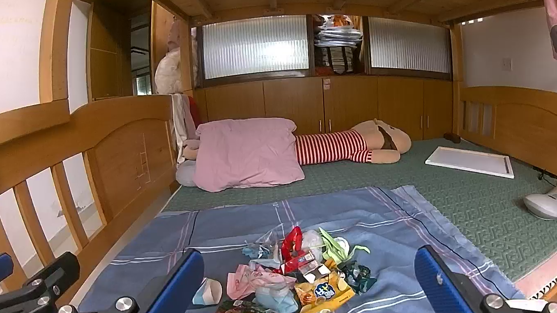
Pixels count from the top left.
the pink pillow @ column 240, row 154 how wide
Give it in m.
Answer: 0.475 meters
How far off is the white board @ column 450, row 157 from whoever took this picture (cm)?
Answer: 129.0 centimeters
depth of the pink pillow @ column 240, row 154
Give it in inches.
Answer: 44.1 inches
